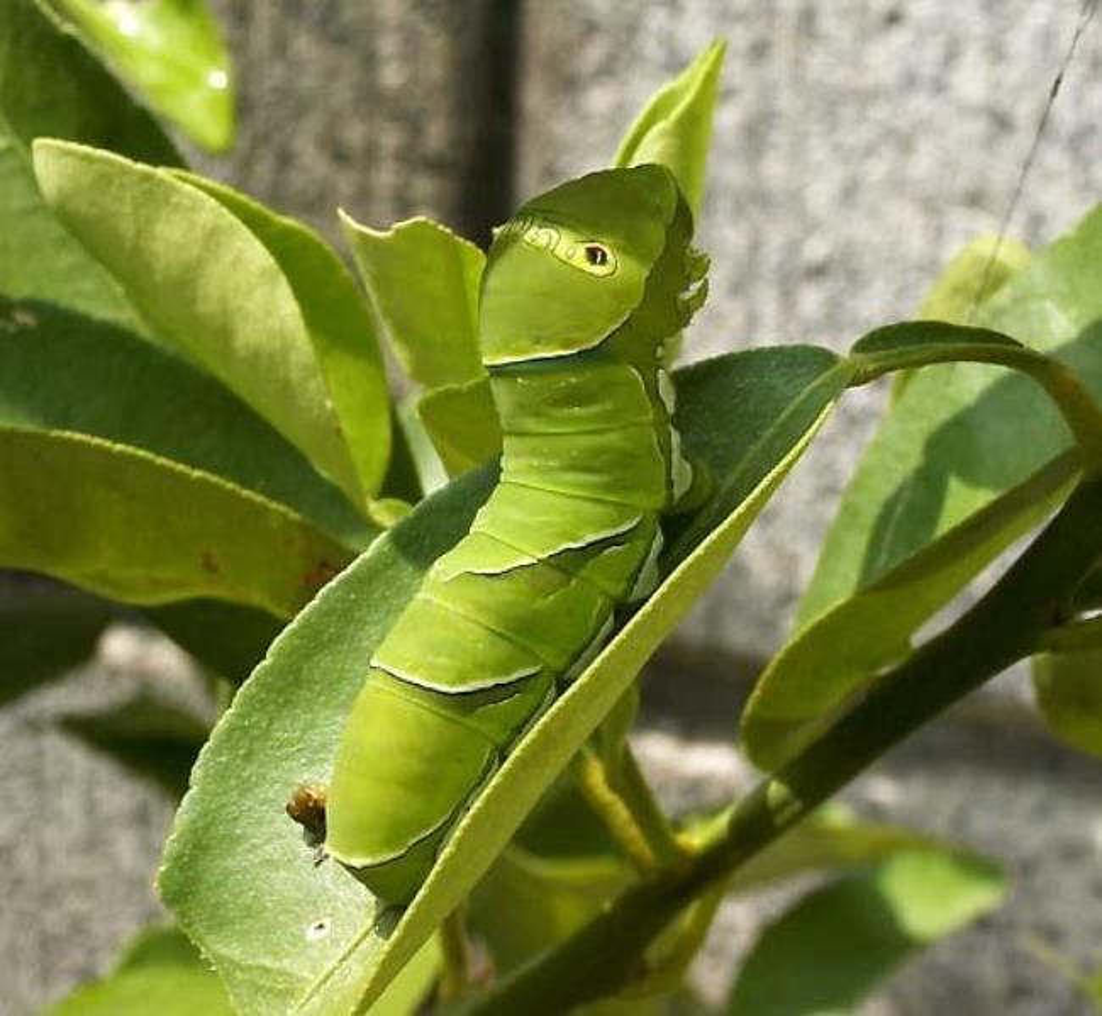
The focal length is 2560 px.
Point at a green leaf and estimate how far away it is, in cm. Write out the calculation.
Position in the image: (204, 290)
Edges: (55, 141), (363, 504)
Size in the image = √((363 − 55)² + (504 − 141)²) = 476 px
Actual size ≈ 2.6 cm
Depth = focal length × actual size / size in the image = 2560 × 2.6 / 476 = 14.0 cm
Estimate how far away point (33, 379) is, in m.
0.152
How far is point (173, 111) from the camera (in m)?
0.171
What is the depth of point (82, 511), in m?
0.140
